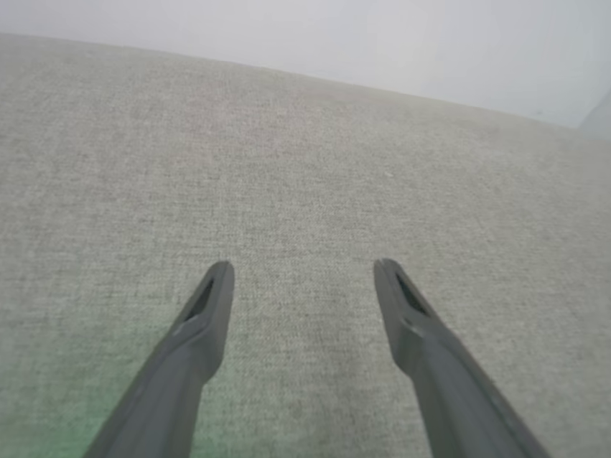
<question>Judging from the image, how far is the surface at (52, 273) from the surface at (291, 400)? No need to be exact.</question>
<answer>Roughly 91 mm.</answer>
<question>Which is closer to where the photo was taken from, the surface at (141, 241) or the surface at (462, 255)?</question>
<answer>The surface at (141, 241).</answer>
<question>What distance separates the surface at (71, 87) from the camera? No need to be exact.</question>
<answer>Roughly 205 mm.</answer>
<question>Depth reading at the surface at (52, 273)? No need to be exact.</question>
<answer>Roughly 120 mm.</answer>
